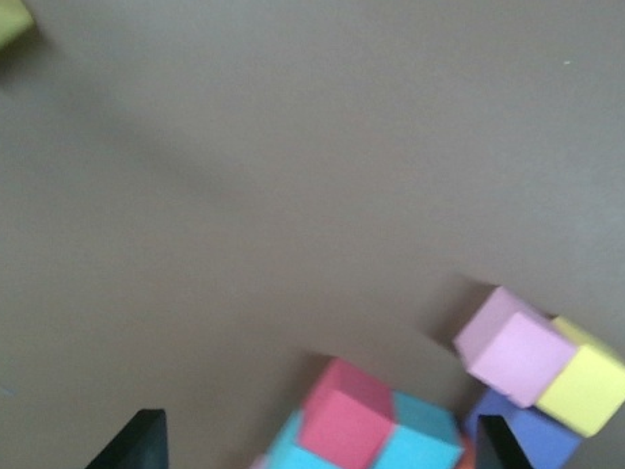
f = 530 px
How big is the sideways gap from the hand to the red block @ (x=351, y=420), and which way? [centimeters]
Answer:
0.7 cm right
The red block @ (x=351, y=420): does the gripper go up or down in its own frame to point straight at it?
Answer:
down
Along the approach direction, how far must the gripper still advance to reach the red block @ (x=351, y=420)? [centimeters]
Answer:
24.9 cm
